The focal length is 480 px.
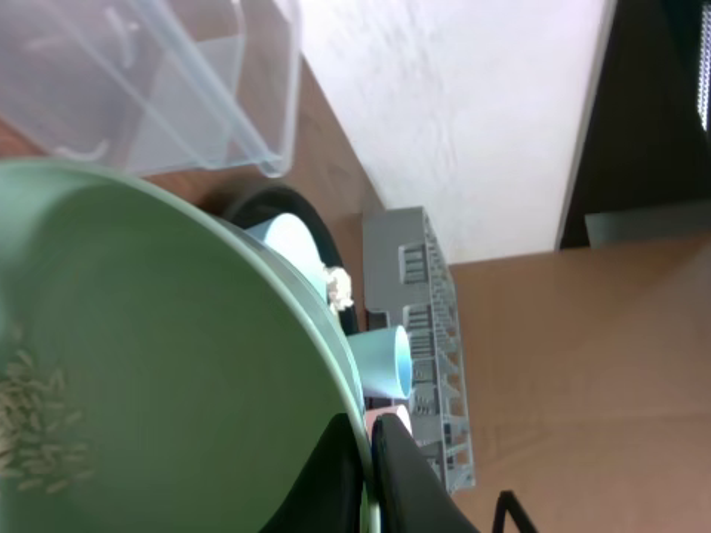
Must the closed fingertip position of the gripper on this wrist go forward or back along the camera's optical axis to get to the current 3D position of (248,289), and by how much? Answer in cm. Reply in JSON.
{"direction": "forward", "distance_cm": 1.9}

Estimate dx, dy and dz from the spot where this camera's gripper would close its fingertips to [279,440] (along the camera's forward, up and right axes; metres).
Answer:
(0.031, -0.012, -0.021)

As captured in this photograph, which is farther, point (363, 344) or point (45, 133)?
point (363, 344)

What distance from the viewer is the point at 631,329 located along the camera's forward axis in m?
1.101

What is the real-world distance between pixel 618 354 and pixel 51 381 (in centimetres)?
119.8

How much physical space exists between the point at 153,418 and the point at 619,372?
1172 mm

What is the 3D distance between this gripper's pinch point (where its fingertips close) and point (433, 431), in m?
0.597

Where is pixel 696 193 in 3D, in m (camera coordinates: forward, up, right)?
(1.153, 0.180, 0.839)

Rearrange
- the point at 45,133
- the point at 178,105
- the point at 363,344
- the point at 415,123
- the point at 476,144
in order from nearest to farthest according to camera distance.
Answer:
the point at 178,105, the point at 45,133, the point at 363,344, the point at 415,123, the point at 476,144

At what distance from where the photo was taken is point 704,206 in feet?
3.738

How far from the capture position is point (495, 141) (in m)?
0.772

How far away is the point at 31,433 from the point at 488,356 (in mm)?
1137

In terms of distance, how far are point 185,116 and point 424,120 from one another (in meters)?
0.578

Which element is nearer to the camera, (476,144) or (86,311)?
(86,311)

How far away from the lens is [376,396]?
49.2 cm

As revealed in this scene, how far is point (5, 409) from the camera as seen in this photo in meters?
0.124

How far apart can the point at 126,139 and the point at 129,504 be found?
146 millimetres

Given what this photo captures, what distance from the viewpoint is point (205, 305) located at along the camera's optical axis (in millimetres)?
122

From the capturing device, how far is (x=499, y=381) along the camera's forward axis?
1.147 meters

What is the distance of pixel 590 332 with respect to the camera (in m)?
1.126

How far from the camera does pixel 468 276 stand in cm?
124.5

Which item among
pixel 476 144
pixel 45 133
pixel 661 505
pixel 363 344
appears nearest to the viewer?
pixel 45 133

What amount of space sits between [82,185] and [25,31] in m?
0.096

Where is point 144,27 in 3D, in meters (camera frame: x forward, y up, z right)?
(0.150, 0.075, -0.066)

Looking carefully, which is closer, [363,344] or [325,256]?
[363,344]

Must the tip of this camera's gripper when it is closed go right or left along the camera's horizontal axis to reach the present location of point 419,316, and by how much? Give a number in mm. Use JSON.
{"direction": "right", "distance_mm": 94}

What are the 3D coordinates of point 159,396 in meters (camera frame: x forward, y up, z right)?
(0.133, -0.036, -0.054)
